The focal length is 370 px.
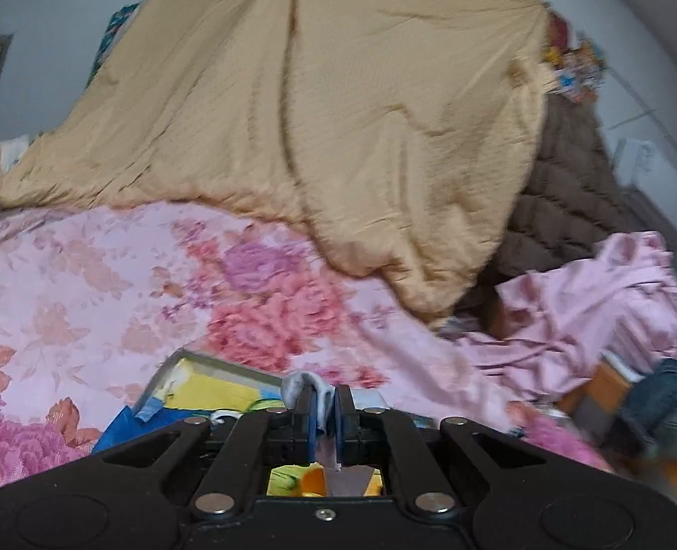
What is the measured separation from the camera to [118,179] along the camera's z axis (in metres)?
0.65

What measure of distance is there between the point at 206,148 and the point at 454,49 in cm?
79.1

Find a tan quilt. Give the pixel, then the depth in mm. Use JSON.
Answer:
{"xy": [321, 125], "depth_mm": 859}

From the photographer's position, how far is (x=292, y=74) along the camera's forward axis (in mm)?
848

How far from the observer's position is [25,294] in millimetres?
329

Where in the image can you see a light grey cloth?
(323, 397)

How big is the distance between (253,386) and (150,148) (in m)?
0.58

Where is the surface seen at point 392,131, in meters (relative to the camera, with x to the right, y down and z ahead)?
(0.141, -0.377, 0.928)

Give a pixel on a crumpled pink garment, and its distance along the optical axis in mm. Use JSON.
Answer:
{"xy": [597, 305], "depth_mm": 521}

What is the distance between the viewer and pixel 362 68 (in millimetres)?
915

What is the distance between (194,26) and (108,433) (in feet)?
3.50

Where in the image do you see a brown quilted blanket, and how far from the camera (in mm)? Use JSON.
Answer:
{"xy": [567, 195], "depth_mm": 701}

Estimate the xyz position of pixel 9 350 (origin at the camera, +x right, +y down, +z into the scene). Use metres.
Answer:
(-0.329, 0.068, 0.262)

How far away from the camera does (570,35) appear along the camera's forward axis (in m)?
1.06

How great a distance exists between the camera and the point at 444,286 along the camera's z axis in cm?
72.0

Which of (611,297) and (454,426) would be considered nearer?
(454,426)

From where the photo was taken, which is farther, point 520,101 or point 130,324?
point 520,101

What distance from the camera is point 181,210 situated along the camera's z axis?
0.67 meters

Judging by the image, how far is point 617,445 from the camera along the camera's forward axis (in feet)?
1.14

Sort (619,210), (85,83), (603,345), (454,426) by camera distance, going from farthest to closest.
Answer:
(85,83) → (619,210) → (603,345) → (454,426)

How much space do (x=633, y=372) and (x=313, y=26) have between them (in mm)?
1079

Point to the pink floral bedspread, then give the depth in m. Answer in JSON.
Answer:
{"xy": [71, 300], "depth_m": 0.399}
